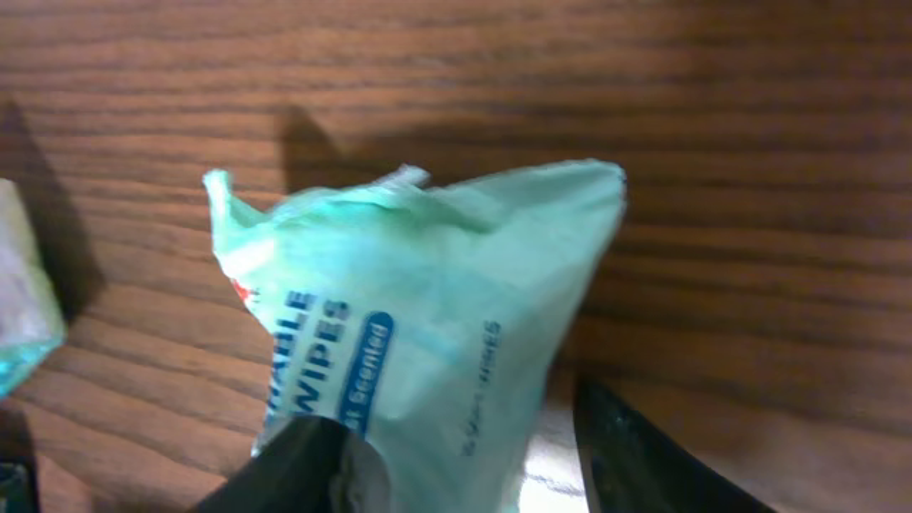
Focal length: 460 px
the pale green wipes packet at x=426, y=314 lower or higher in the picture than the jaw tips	higher
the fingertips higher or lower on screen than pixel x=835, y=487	higher
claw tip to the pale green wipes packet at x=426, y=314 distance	3.3 cm
